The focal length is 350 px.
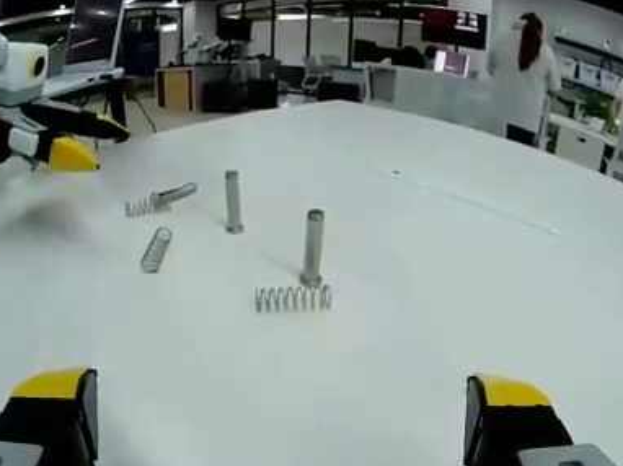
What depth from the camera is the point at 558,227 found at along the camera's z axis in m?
0.38

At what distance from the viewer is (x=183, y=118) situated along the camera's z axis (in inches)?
175.54

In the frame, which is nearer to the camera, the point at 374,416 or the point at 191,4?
the point at 374,416

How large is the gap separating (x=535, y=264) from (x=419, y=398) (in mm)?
219

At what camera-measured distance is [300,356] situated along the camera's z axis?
19.8cm

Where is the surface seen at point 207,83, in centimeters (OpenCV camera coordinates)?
(-149.9, -223.0, 463.0)

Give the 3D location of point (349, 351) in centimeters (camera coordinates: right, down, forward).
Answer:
(2.5, 7.3, 20.4)

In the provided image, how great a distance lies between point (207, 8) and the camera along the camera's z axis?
550.3 centimetres

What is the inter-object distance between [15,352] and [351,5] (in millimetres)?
6785

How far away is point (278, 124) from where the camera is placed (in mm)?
761

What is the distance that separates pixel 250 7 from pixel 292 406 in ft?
23.63

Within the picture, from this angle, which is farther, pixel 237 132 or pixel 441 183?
pixel 237 132

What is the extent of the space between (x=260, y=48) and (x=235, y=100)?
1.95m

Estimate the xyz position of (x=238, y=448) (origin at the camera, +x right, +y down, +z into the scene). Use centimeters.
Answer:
(-3.2, 10.4, 14.0)

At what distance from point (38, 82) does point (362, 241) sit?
37.7 centimetres

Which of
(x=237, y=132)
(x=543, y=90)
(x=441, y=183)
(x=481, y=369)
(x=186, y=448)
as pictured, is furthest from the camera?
(x=543, y=90)

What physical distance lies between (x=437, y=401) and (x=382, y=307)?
85mm

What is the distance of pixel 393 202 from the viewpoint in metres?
0.41

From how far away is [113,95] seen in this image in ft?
2.13

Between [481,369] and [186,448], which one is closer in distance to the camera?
[186,448]

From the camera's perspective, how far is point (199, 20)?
5.54 metres

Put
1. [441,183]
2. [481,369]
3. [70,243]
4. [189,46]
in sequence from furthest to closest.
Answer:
1. [189,46]
2. [441,183]
3. [70,243]
4. [481,369]

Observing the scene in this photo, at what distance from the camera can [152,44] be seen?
206.40 inches
